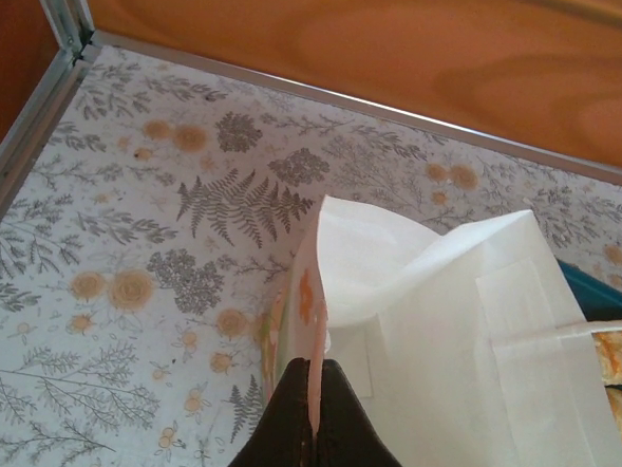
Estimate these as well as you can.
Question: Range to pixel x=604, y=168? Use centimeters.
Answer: 61.5 centimeters, roughly.

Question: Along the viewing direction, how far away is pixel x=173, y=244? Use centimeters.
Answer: Its depth is about 43.5 centimeters.

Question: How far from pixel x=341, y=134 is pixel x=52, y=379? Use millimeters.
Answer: Somewhere around 418 millimeters.

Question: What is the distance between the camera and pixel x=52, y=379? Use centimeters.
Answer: Around 36.0 centimeters.

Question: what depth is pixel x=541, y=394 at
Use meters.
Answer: Estimated at 0.178 meters.

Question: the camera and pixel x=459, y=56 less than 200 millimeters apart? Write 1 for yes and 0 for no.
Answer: 0

